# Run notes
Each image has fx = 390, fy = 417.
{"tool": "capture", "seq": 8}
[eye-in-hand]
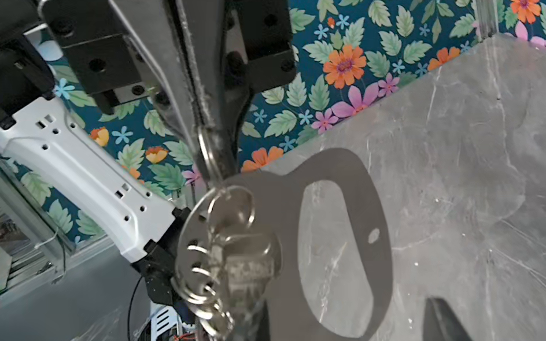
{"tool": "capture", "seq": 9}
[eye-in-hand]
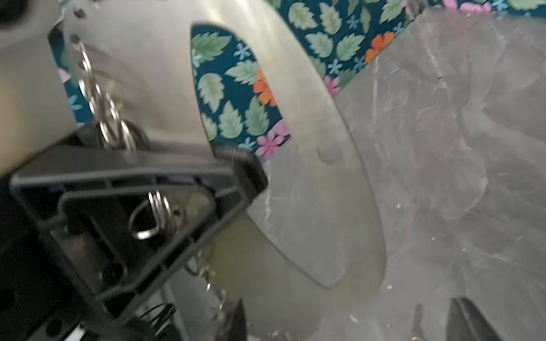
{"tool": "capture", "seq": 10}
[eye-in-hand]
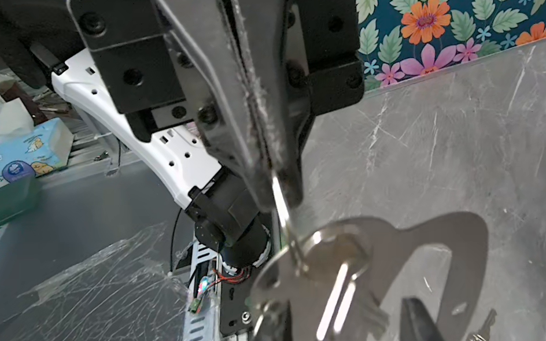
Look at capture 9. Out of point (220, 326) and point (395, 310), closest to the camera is point (220, 326).
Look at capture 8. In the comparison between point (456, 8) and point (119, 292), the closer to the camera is point (119, 292).
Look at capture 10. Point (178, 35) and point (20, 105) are 825 mm apart.
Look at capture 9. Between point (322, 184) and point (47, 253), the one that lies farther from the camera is point (47, 253).
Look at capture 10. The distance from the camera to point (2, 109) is 810 mm.
